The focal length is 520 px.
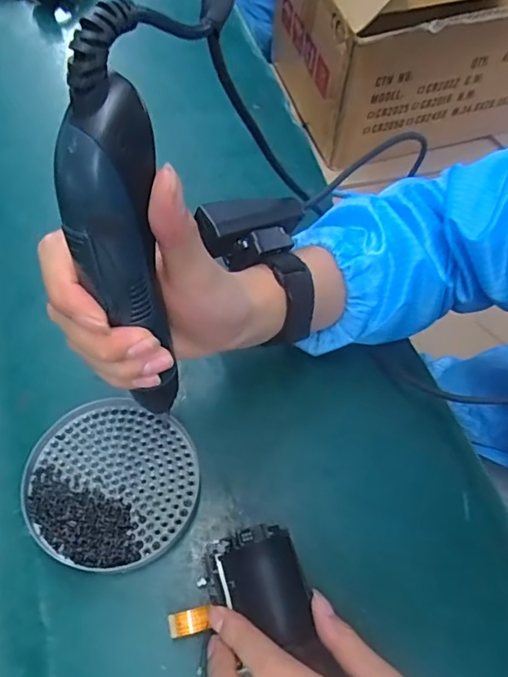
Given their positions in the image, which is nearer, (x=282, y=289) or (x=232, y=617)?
(x=232, y=617)

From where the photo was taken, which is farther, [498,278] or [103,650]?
[498,278]

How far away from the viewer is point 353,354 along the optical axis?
0.410 m

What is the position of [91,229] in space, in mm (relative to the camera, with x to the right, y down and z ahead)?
(-65, -42, 207)

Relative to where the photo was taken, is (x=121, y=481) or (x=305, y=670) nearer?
(x=305, y=670)

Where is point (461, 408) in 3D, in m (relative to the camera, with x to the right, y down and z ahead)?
(0.205, 0.072, 0.509)

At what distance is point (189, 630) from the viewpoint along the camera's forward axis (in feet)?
0.970

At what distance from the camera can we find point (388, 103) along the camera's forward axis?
747 mm

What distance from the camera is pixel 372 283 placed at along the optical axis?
0.363 m

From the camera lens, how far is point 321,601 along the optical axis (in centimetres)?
30.2

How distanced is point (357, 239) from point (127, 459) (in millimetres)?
225

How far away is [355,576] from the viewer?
33.7 cm

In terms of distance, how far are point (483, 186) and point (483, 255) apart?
0.169ft

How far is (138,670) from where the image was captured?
0.302 metres

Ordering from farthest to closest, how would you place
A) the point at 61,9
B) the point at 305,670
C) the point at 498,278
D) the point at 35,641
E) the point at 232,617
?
the point at 61,9, the point at 498,278, the point at 35,641, the point at 232,617, the point at 305,670

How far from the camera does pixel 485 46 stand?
701 mm

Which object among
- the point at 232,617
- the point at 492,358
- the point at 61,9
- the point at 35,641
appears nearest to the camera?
the point at 232,617

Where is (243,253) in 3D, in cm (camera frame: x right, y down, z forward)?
(-0.7, -5.3, 33.7)

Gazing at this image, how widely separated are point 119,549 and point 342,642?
5.74 inches

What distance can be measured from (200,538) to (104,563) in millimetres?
63

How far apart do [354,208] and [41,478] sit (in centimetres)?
29.2

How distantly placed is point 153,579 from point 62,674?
72 millimetres

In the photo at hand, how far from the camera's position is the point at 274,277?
0.327 m
